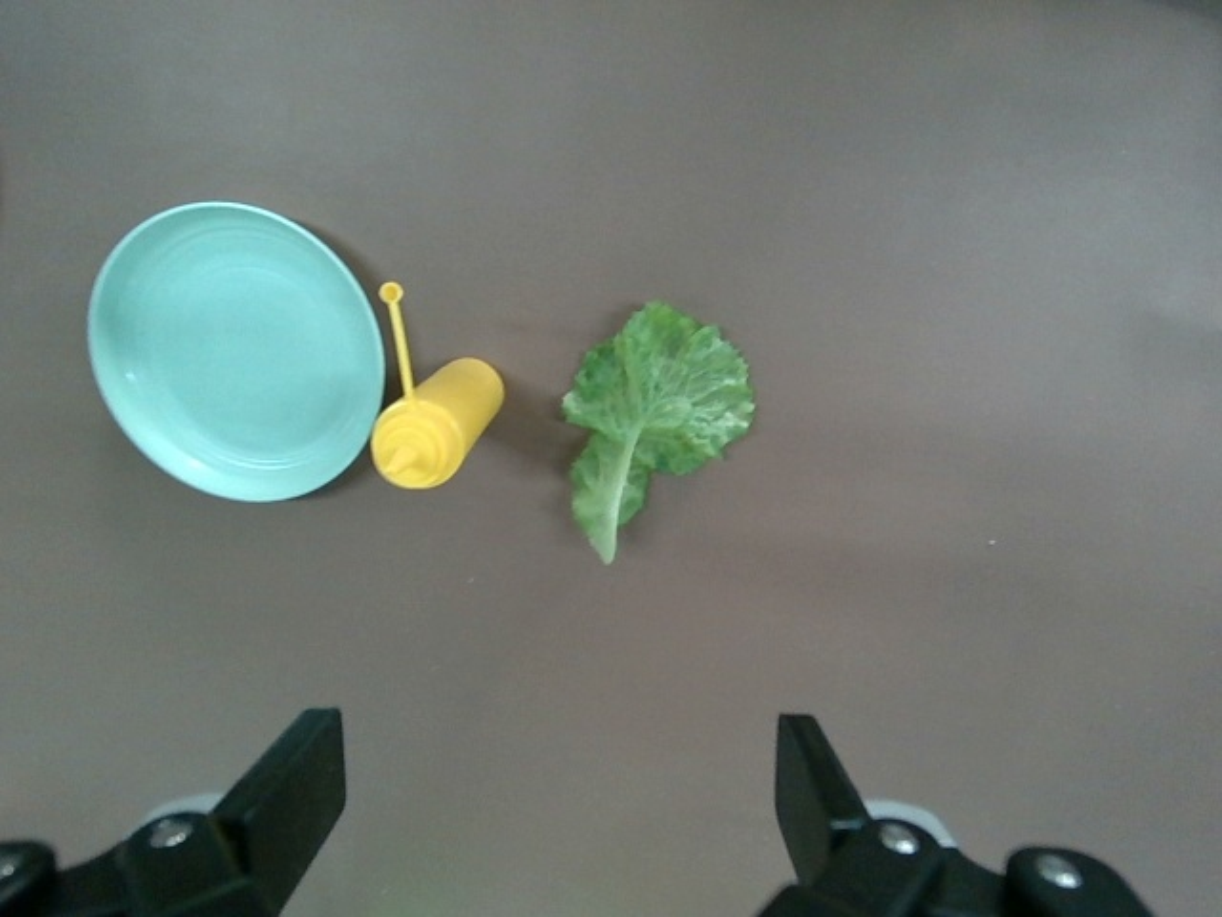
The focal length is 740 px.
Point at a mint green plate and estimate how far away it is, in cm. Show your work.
Pixel: (235, 342)
Edge pixels: (235, 203), (235, 499)
Apparent size = 499 − 203 = 296 px
Real size ≈ 20.0 cm
Distance = focal length × real size / apparent size = 740 × 20.0 / 296 = 50.0 cm
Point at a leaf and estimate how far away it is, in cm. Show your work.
Pixel: (663, 396)
Edge pixels: (573, 482), (722, 339)
Apparent size = √((722 − 573)² + (482 − 339)²) = 207 px
Real size ≈ 13.8 cm
Distance = focal length × real size / apparent size = 740 × 13.8 / 207 = 49.3 cm
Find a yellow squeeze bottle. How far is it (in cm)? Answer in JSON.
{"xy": [430, 428], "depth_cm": 37.0}
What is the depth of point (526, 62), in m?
0.454
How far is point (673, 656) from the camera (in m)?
0.564
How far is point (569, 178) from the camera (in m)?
0.472
